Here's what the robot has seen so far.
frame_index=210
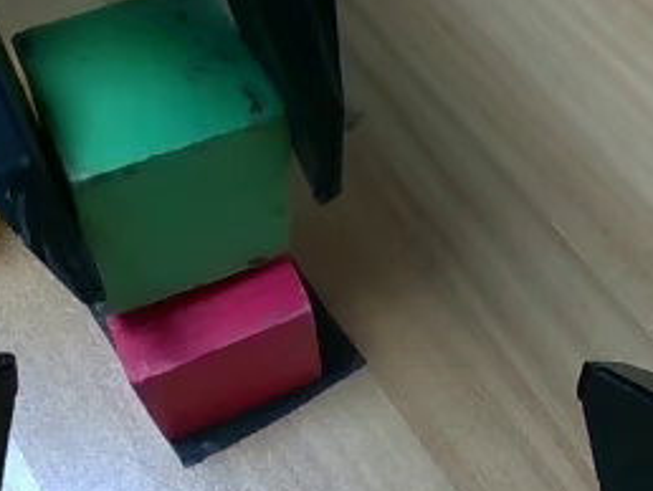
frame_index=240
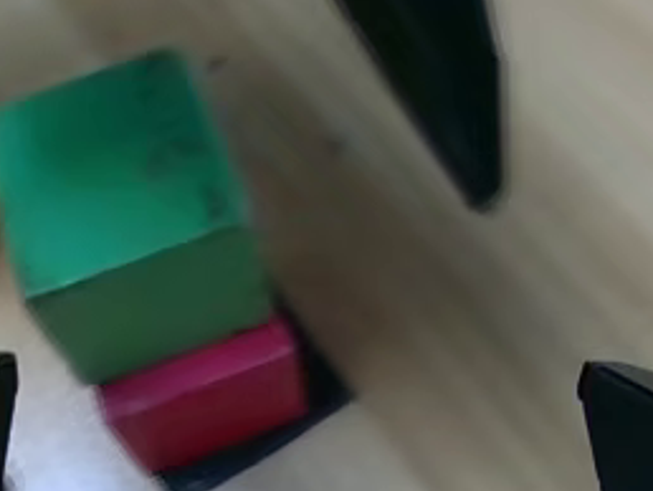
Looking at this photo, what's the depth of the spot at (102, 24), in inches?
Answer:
11.5
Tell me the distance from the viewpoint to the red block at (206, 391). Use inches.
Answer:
7.6
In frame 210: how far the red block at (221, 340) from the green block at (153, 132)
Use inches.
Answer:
1.9
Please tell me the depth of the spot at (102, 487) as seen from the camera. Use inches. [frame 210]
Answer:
8.9
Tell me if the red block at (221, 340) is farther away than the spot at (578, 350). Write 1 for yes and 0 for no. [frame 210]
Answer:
0
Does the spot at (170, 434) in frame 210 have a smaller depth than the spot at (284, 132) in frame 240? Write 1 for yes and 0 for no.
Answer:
1
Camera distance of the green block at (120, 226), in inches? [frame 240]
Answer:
6.5
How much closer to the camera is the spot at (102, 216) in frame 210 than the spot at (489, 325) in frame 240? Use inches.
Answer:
2.4
